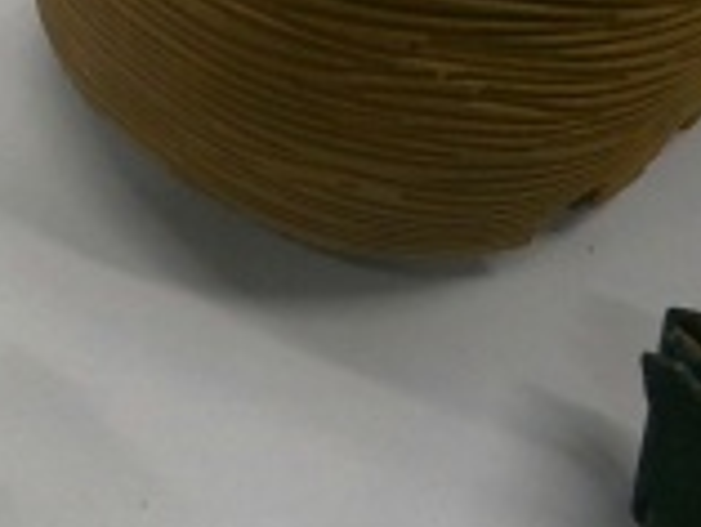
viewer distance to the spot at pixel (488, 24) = 82 mm
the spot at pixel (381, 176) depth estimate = 95 mm
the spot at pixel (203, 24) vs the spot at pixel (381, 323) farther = the spot at pixel (381, 323)
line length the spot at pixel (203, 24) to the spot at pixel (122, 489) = 49 mm
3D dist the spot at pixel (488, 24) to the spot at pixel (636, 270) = 54 mm
